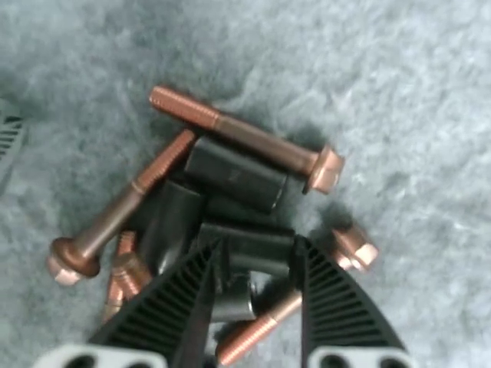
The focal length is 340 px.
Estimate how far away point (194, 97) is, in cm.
11.3
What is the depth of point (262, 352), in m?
0.128
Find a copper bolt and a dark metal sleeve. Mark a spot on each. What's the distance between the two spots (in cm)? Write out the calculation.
Copper bolt: pixel (323, 166), depth ≈ 10.5 cm
Dark metal sleeve: pixel (255, 183), depth ≈ 11.0 cm
Difference in the image plane ≈ 2.1 cm
Depth difference = 11.0 - 10.5 = 0.5 cm
Distance = sqrt(difference in the image plane^2 + depth difference^2) = sqrt(2.1^2 + 0.5^2) = 2.2 cm
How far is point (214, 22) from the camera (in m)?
0.110
